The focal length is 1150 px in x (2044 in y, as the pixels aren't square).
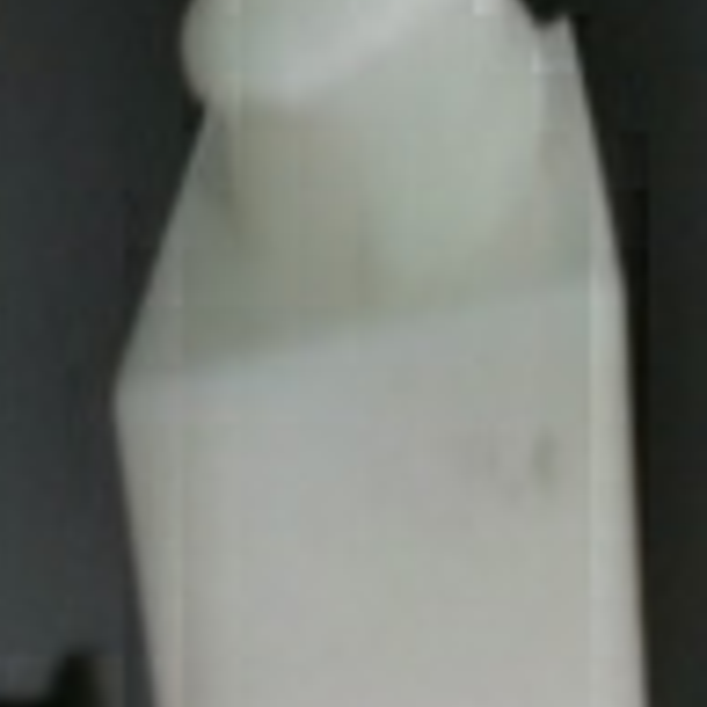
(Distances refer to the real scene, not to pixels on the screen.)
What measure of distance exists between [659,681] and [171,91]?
0.180 ft

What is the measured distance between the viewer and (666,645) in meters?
0.11

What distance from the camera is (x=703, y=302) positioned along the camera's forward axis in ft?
0.33

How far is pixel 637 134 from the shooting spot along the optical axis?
3.81 inches

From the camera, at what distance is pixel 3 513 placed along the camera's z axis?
0.359 feet

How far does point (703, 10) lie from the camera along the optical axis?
0.307 feet

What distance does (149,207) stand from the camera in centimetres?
10.2

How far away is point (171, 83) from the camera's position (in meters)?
0.10

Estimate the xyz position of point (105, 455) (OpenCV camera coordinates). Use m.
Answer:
(-0.022, 0.005, 0.107)

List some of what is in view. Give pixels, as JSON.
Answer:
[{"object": "leg", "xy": [368, 360]}]

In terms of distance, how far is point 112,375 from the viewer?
0.10 meters

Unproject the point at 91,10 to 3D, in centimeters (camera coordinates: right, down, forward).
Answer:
(-2.2, -1.6, 9.7)
